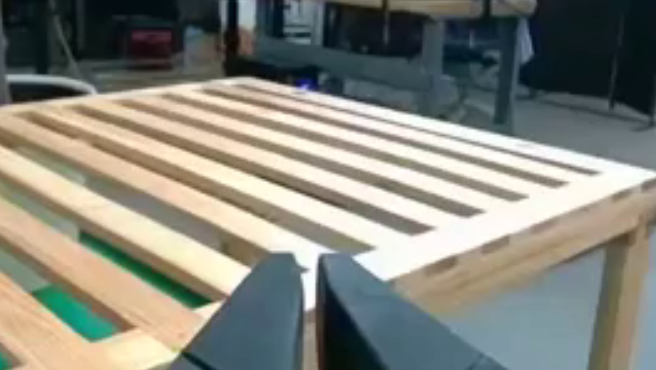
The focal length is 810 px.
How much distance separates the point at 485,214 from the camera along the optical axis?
291mm

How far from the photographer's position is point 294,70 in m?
4.13

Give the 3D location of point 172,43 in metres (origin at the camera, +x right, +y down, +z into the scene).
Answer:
(-1.200, -1.089, 6.143)

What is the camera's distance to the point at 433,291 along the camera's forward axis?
225 millimetres

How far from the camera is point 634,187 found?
0.34 metres

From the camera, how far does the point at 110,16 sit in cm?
586.7

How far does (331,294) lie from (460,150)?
266 millimetres

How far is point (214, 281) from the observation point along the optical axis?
19.7cm

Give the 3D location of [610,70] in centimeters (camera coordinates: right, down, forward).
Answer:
(166.0, -68.3, 499.2)

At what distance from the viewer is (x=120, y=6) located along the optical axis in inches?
231.32

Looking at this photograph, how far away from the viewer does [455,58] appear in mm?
4038

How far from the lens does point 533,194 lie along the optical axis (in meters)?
0.32

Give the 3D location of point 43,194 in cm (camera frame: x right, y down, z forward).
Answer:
(-8.9, 0.3, 24.6)
